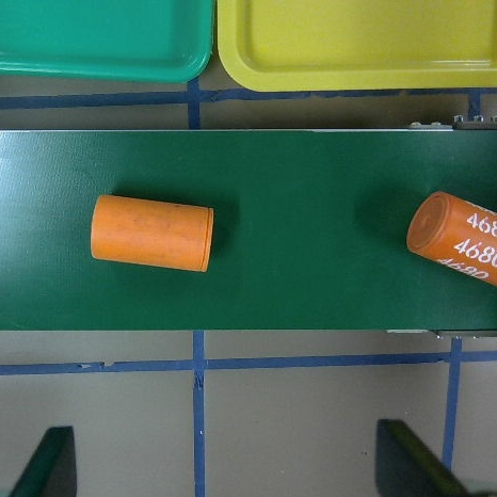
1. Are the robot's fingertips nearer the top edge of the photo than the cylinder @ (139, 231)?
no
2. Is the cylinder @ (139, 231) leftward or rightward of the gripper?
left
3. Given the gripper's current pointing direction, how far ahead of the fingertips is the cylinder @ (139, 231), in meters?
approx. 0.180 meters
